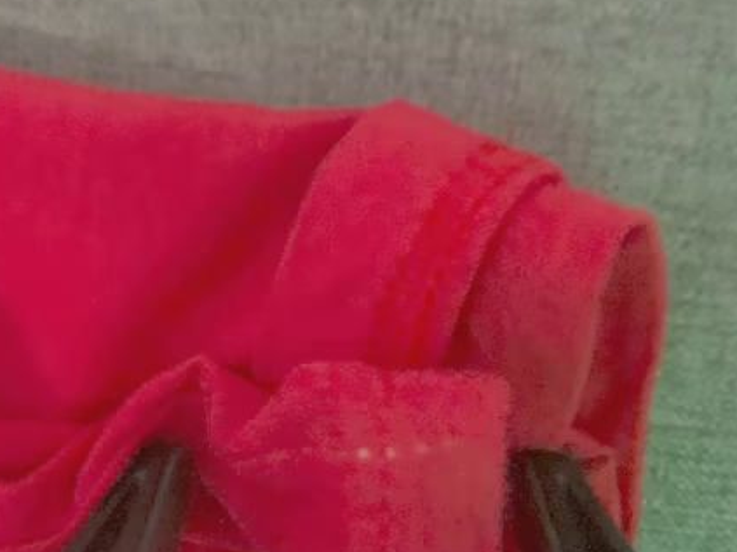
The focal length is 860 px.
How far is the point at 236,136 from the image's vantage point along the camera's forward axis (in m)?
0.09

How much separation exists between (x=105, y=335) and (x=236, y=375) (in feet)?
0.05

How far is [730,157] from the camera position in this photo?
0.310 ft

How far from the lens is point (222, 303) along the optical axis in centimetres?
9.4

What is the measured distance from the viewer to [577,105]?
95mm

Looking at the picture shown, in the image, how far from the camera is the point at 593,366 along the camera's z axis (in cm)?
9.2

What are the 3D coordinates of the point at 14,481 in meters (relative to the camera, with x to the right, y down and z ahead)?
(-0.041, 0.024, 0.095)

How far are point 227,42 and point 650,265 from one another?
0.05m

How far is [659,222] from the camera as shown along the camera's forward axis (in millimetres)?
96

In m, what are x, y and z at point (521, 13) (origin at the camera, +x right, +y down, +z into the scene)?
(0.016, -0.027, 0.094)

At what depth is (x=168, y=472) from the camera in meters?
0.09

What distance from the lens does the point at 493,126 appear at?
9.6cm

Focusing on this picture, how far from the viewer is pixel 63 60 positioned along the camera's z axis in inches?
3.92

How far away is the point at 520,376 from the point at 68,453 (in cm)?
5.1

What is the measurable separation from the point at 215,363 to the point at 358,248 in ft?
0.07

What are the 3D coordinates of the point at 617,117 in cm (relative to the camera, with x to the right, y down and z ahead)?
(2.6, -1.7, 9.5)
